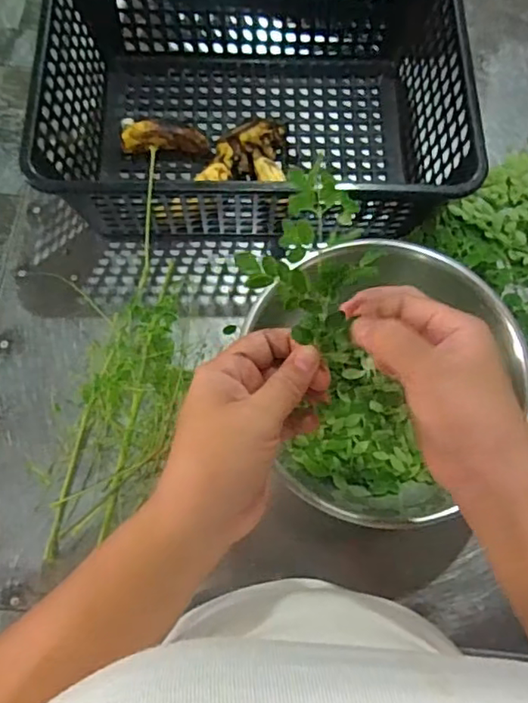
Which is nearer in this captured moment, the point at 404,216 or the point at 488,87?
the point at 404,216

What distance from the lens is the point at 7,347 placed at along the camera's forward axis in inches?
20.42

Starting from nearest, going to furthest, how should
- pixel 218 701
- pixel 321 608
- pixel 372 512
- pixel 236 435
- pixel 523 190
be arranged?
pixel 218 701
pixel 236 435
pixel 321 608
pixel 372 512
pixel 523 190

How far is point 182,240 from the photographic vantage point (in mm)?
559

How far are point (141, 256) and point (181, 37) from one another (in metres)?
0.24

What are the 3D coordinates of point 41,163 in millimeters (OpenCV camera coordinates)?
(-177, -150, 468)

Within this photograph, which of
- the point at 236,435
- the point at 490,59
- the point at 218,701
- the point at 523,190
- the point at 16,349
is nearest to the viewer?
the point at 218,701

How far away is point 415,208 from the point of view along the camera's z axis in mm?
516

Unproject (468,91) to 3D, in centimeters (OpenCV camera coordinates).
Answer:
(16.8, -21.4, 48.5)

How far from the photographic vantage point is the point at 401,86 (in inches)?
24.46

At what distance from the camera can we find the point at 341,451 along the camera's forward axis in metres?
0.47

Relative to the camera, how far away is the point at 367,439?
18.62 inches

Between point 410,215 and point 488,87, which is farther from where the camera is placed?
point 488,87

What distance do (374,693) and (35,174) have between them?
1.380ft

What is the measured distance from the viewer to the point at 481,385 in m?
0.28

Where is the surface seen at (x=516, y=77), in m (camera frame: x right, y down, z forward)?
(0.274, -0.298, 0.641)

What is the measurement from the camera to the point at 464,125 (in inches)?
19.13

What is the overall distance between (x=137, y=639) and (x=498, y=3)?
2.477 feet

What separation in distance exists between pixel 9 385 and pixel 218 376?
0.965 feet

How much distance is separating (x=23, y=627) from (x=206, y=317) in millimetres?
319

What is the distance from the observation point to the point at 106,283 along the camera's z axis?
21.39 inches

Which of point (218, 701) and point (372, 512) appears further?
point (372, 512)

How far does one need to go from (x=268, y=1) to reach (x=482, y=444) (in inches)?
20.49
